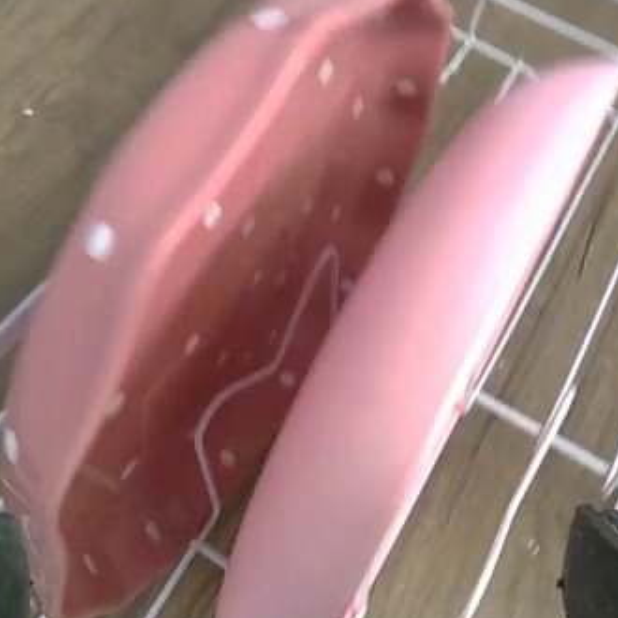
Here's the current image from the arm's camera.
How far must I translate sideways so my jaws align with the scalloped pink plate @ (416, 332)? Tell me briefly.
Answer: Maybe 19 mm right.
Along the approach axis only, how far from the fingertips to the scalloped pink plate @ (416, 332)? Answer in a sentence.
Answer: The scalloped pink plate @ (416, 332) is 33 mm ahead.
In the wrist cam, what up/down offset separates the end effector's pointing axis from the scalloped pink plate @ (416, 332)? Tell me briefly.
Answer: Approximately 16 mm up.
